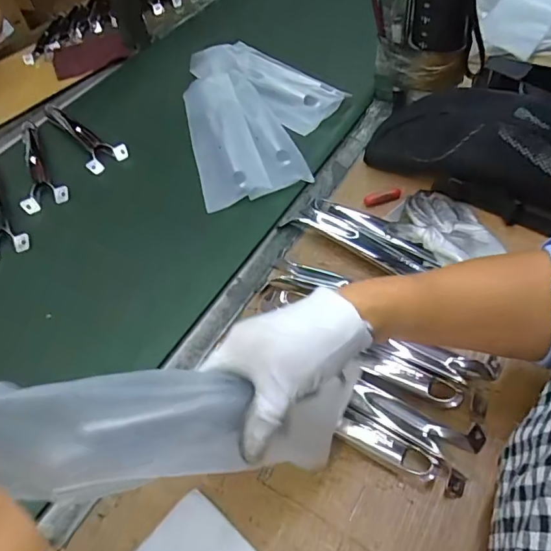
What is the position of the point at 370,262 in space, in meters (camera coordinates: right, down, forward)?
(0.108, -0.015, 0.555)

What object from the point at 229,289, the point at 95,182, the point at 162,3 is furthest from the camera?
the point at 162,3

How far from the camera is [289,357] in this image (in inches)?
12.14

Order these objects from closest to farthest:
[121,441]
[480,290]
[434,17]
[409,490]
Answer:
[121,441]
[480,290]
[409,490]
[434,17]

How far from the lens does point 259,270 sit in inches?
22.63

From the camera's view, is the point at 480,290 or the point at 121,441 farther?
the point at 480,290

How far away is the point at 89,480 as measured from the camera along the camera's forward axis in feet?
0.861

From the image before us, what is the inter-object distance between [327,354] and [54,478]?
171 mm

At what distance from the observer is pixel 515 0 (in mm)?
826

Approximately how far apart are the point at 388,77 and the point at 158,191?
395mm

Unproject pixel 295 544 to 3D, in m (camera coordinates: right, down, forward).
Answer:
(0.016, 0.215, 0.392)

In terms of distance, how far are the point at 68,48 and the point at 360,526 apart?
1.054 metres

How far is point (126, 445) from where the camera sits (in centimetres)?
27.8

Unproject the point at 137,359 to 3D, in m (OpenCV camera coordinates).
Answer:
(-0.206, 0.125, 0.720)

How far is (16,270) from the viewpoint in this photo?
63.6 centimetres

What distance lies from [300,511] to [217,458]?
0.459ft

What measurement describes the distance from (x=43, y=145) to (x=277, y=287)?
496 mm

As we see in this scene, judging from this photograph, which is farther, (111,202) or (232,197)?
(111,202)

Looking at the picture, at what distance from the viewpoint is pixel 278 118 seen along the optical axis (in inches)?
29.81

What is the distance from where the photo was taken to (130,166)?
2.443 ft

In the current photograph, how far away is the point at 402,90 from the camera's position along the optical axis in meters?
0.707

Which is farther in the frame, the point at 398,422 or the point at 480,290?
the point at 398,422

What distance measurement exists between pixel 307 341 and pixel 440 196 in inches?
15.20
